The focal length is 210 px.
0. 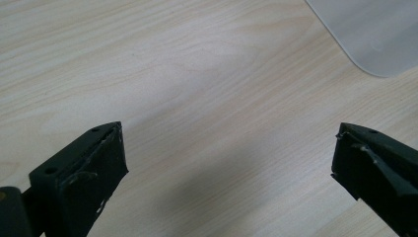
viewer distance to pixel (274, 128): 15.4 cm
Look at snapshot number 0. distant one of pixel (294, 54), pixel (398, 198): pixel (294, 54)
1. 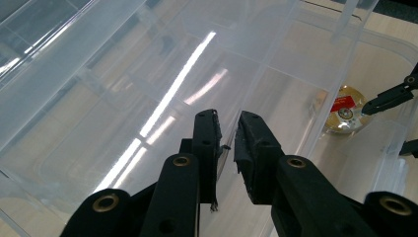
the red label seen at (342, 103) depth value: 28.8 cm
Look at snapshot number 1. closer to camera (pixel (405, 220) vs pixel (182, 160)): pixel (405, 220)
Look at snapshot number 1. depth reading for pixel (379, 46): 36.4 cm
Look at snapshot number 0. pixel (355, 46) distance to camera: 17.5 cm
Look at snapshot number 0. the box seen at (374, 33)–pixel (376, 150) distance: 16.1 cm
